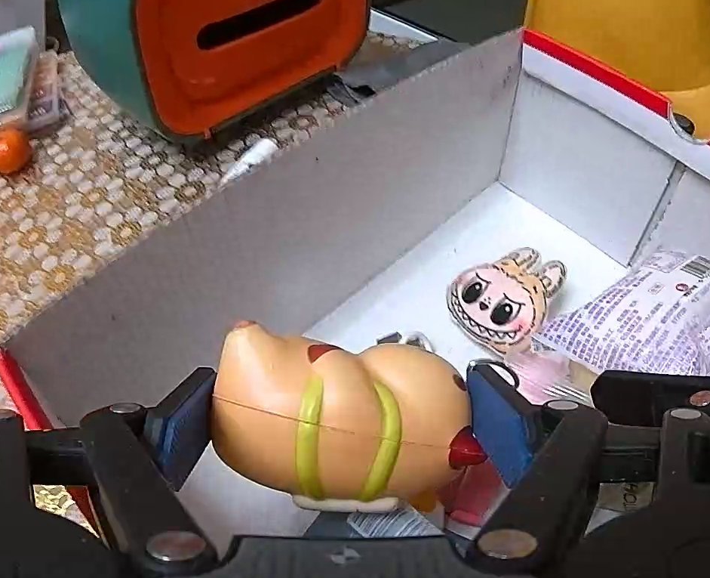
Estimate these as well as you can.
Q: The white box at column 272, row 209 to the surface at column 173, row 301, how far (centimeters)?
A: 5.0cm.
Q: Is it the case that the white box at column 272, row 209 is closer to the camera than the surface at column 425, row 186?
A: Yes.
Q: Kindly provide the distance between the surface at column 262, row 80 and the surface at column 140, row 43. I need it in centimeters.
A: 10.0cm.
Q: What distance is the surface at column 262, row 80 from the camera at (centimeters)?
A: 35.6cm.
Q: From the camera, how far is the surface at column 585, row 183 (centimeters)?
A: 29.1cm.
